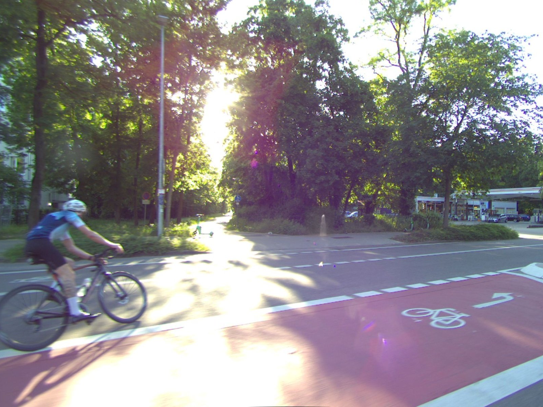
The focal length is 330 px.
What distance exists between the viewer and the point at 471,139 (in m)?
16.0

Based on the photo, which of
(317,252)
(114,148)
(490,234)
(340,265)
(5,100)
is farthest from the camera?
(114,148)

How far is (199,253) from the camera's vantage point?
1199cm

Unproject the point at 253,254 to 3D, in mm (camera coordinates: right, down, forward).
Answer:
(-587, 1680, 11410)

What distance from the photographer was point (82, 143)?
2984cm

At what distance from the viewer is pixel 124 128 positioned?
29.7 m

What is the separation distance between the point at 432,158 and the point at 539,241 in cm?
645

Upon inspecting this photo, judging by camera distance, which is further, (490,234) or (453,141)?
(490,234)

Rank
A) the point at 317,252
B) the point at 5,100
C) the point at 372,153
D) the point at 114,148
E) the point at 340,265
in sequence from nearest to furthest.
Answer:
the point at 340,265, the point at 317,252, the point at 5,100, the point at 372,153, the point at 114,148

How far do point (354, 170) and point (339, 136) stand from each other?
2.35m

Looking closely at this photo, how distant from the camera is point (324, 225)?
21477 millimetres

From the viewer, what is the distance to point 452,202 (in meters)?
63.2

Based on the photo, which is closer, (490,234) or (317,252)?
(317,252)

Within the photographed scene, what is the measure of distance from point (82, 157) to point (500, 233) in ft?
109

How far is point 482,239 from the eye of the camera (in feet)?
56.6

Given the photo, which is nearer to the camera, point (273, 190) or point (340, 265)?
point (340, 265)

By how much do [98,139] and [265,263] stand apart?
2424 cm

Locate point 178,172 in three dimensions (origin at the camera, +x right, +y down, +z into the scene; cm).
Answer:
(-796, -258, 2940)

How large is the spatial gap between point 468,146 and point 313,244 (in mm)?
9073

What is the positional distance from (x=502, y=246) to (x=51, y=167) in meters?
31.6

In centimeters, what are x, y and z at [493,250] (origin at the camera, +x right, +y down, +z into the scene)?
(833, 169, 1203)

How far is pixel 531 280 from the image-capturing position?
668cm

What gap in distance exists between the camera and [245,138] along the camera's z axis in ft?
123
